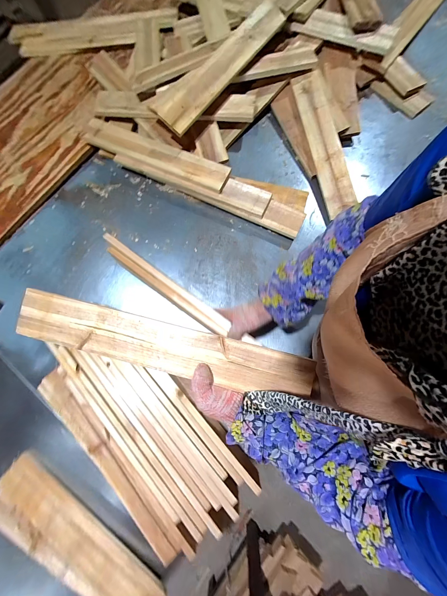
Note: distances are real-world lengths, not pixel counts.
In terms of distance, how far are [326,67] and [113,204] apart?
77.2 cm

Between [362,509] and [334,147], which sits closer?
[362,509]

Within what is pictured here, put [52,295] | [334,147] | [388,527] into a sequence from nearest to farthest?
[388,527]
[52,295]
[334,147]

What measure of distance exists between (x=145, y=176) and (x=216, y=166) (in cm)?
23.7

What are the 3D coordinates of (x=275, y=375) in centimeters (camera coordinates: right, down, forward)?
(8.4, 12.3, 35.9)

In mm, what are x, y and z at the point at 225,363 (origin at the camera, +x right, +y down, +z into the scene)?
(4, 105, 362)

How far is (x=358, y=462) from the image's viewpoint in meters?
0.274

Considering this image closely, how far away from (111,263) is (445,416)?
724mm

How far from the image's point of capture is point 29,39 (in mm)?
852

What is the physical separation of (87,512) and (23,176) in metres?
0.953

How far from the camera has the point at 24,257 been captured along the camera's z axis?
0.669 metres

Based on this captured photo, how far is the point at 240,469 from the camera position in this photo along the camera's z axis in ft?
1.494

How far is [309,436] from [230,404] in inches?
4.77

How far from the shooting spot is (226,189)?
62.8 cm

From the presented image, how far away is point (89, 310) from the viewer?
0.371 m

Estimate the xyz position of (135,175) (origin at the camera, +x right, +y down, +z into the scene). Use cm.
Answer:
(-28.0, -39.2, 71.5)

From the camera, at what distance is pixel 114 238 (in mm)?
562

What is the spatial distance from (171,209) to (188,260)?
0.591 ft

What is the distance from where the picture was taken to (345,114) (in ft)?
2.178

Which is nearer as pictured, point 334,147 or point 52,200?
point 334,147

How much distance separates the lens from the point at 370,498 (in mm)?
251

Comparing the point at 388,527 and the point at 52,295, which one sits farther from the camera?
the point at 52,295

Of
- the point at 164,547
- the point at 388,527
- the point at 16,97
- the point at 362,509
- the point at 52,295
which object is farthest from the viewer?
the point at 16,97
